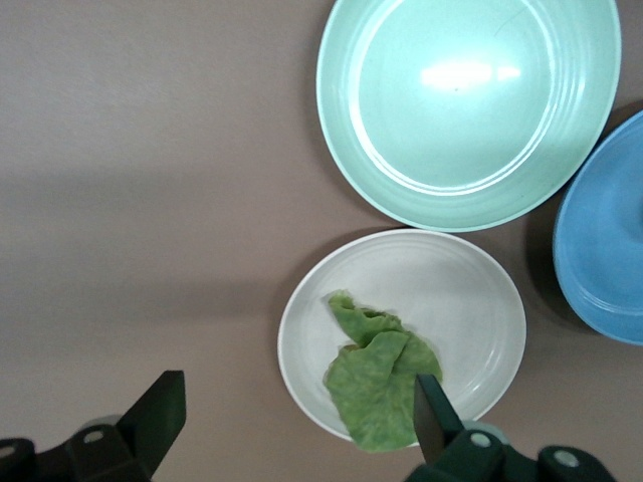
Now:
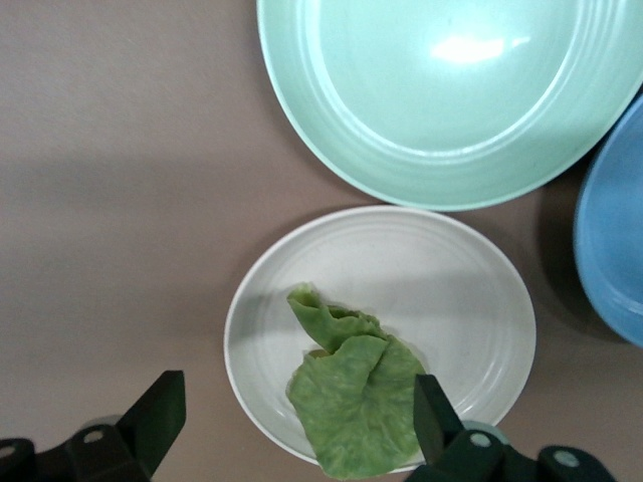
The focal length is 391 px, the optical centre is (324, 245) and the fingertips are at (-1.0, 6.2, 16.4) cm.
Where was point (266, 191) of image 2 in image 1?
[312, 216]
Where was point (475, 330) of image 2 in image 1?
[478, 327]
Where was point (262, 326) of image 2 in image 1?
[306, 326]
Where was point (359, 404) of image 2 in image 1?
[385, 388]
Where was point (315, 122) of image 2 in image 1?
[355, 164]
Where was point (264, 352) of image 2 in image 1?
[307, 347]
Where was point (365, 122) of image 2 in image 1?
[391, 164]
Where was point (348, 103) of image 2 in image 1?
[379, 150]
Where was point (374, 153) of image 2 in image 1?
[398, 187]
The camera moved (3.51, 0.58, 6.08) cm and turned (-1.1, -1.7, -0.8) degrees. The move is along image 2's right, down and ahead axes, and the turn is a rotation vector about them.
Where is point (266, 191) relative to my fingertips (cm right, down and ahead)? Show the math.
Match in image 1: (312, 216)
Lens distortion: small
Without the rotation = (312, 216) rotated by (1.1, 1.7, 0.8) degrees = (324, 208)
Parallax in x = 324 - 266 = 58 px
Pixels from centre = 324 - 324 = 0 px
Depth = (focal length × move right - pixels from centre × move ahead) / parallax = (391 × 3.51 - 0 × 6.08) / 58 = (1372.41 - 0) / 58 = 1372.41 / 58 = 23.7 cm
Right of the camera = (x - centre x) × depth / focal length = (266 - 324) × 23.7 / 391 = -3.5 cm
Down from the camera = (y - centre y) × depth / focal length = (191 - 245) × 23.7 / 391 = -3.3 cm
From the fingertips = (right, down, depth) - fingertips = (-3.5, -3.3, 23.7) - (-1.0, 6.2, 16.4) = (-2.5, -9.5, 7.3) cm
Between the fingers? no
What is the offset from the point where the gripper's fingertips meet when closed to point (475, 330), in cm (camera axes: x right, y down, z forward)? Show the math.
Match in image 1: (478, 327)
Lens distortion: small, but there's too little parallax to triangulate reliably
Depth by eye ≈ 26.3 cm
Right of the camera = (x - centre x) × depth / focal length = (475 - 324) × 26.3 / 391 = 10.2 cm
Down from the camera = (y - centre y) × depth / focal length = (330 - 245) × 26.3 / 391 = 5.7 cm
From the fingertips = (right, down, depth) - fingertips = (10.2, 5.7, 26.3) - (-1.0, 6.2, 16.4) = (11.2, -0.5, 9.9) cm
Between the fingers? no
